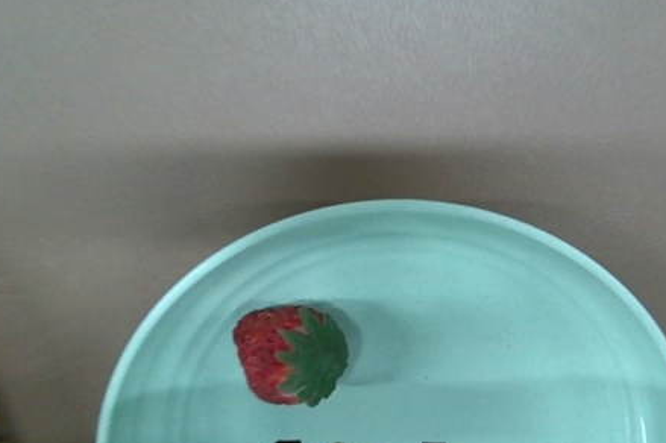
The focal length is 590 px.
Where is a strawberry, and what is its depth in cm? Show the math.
Location: (292, 346)
Opposite edges: (238, 355), (348, 355)
Span in pixels = 348 - 238 = 110 px
Actual span: about 3.4 cm
Distance = focal length * actual span / span in pixels = 590 * 3.4 / 110 = 18.2 cm
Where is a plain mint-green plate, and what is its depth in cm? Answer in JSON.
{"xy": [501, 346], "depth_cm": 20.2}
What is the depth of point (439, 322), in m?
0.20
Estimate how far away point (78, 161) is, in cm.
18.9
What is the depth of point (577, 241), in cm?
19.7
